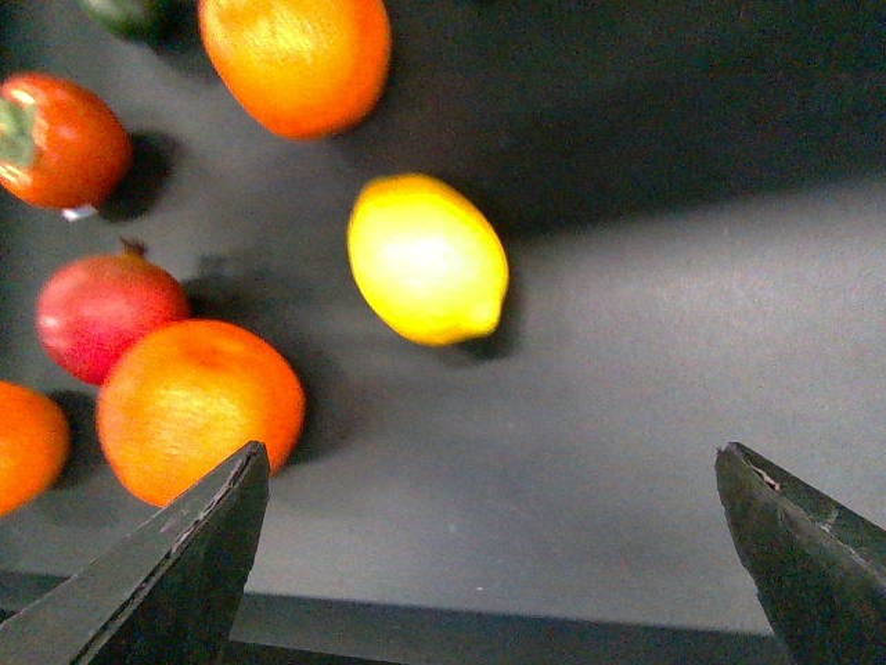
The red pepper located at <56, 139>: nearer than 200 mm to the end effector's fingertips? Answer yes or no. No.
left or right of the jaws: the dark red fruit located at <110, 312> Left.
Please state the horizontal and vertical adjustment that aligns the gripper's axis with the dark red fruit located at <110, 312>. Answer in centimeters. Left: 18.6 cm, down: 6.4 cm.
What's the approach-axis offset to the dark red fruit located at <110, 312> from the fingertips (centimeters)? 18.3 cm.
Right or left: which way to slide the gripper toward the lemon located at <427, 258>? Left.
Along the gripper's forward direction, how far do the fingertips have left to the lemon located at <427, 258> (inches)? 5.3 in.
